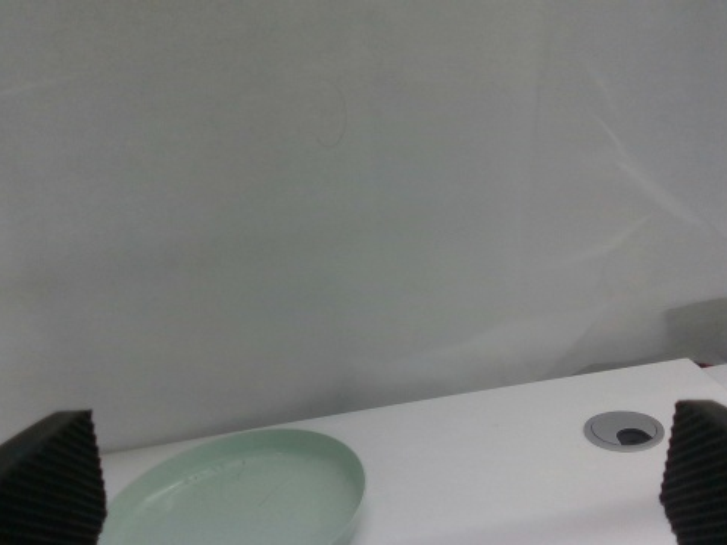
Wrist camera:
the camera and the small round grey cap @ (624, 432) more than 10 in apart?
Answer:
Yes.
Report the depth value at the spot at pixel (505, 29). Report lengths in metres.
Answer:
0.565 m.
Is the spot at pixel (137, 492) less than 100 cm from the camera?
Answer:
Yes.
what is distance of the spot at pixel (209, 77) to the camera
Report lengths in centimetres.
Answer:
54.3 cm.
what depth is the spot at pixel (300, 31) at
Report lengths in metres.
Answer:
0.541 m.
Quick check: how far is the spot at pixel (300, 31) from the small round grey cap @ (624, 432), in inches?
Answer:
15.5 in.
